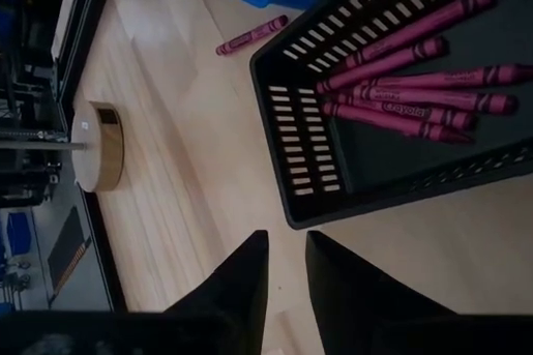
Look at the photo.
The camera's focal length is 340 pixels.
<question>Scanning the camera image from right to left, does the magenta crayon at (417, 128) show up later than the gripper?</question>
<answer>no</answer>
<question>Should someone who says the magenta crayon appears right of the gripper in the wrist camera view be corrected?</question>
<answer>no</answer>
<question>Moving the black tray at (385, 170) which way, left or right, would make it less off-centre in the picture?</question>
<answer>left</answer>
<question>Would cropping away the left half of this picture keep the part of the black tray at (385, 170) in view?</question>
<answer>yes</answer>
